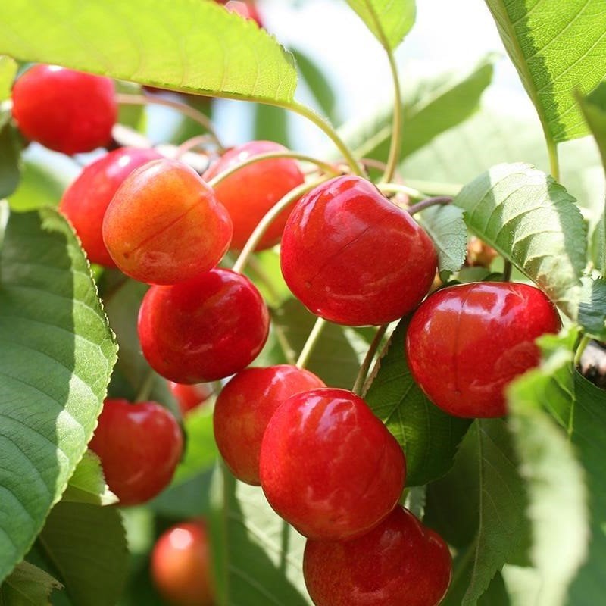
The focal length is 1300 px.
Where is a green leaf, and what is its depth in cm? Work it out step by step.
Position in the image: (413, 415)
Endpoints: (390, 339), (440, 474)
Size in the image = sqrt((440 - 390)**2 + (474 - 339)**2) = 144 px
Real size ~ 2.3 cm
Depth = focal length * real size / size in the image = 1300 * 2.3 / 144 = 20.8 cm
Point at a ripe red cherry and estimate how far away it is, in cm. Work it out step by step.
Position in the image: (356, 254)
Endpoints: (292, 210), (421, 298)
Size in the image = sqrt((421 - 292)**2 + (298 - 210)**2) = 156 px
Real size ~ 2.4 cm
Depth = focal length * real size / size in the image = 1300 * 2.4 / 156 = 20.0 cm
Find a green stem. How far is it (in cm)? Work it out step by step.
Position in the image: (269, 156)
Endpoints: (208, 182), (334, 167)
Size in the image = sqrt((334 - 208)**2 + (182 - 167)**2) = 127 px
Real size ~ 2.3 cm
Depth = focal length * real size / size in the image = 1300 * 2.3 / 127 = 23.5 cm
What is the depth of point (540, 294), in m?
0.191
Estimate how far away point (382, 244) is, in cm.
19.7
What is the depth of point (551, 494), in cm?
15.4
